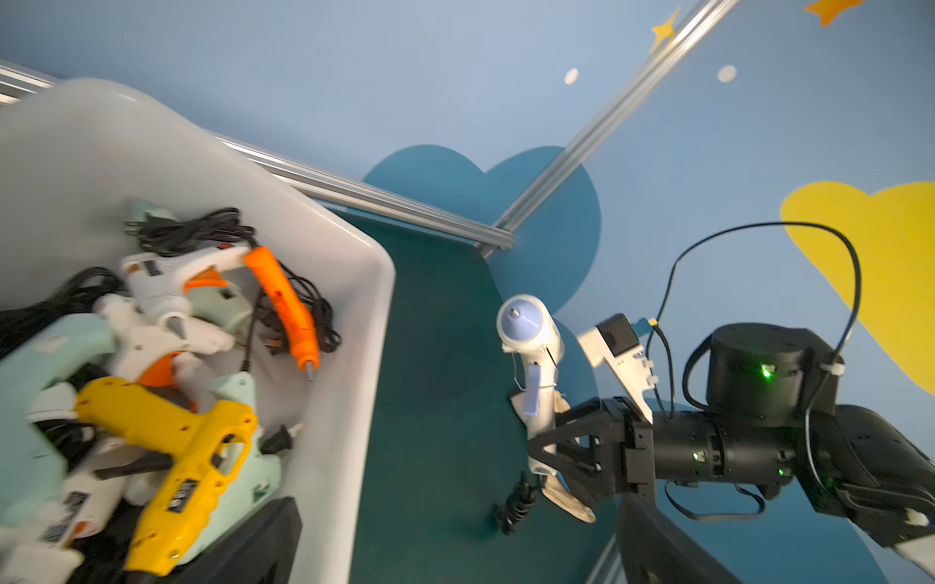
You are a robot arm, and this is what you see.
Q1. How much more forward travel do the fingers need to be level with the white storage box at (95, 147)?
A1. 26.2cm more.

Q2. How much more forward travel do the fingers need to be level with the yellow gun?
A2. 11.4cm more.

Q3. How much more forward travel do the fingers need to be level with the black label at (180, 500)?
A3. 7.6cm more.

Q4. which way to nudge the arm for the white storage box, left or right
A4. From what I can see, left.

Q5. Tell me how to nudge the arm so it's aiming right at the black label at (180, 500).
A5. That's 18.2cm to the left and 10.7cm down.

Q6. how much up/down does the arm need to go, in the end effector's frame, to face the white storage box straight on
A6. Looks like 8.2cm up.

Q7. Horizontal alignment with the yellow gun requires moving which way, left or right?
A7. That's left.

